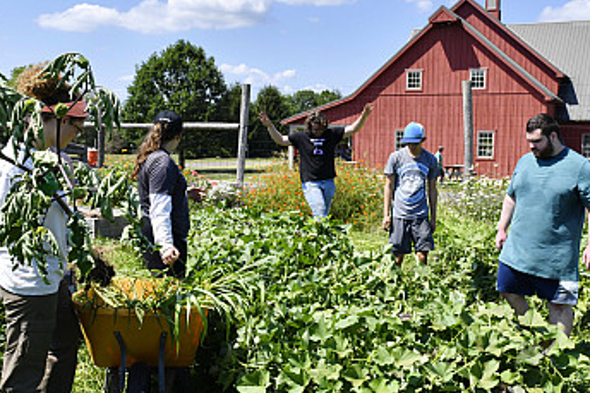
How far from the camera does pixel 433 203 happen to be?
6.07 m

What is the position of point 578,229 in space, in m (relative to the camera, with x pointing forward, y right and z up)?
(4.22, 1.73, -0.20)

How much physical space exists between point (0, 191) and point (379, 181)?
8.67 m

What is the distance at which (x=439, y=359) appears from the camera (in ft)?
9.83

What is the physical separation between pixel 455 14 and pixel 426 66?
92.1 inches

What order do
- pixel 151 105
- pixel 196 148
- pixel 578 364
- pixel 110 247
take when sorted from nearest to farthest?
1. pixel 578 364
2. pixel 110 247
3. pixel 196 148
4. pixel 151 105

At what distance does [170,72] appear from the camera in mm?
61767

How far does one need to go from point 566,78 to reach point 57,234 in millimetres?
29017

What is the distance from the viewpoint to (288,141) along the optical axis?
719cm

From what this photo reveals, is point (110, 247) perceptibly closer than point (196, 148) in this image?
Yes

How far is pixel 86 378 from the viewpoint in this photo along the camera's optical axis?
14.1ft

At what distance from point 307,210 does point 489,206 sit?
8.48ft

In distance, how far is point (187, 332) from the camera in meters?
3.30

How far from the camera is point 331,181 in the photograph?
695 cm

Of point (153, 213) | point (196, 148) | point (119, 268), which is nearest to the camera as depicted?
point (153, 213)

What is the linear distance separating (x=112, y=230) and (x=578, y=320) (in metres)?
5.79

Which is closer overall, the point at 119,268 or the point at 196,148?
the point at 119,268

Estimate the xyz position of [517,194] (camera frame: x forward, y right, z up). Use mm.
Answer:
(4424, 1411, 10)

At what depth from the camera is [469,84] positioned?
11.1 metres

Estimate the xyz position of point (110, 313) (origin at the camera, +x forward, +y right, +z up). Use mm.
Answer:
(3181, -844, -535)

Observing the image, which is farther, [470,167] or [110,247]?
[470,167]

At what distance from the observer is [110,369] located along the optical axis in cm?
347

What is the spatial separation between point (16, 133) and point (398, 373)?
1.78m
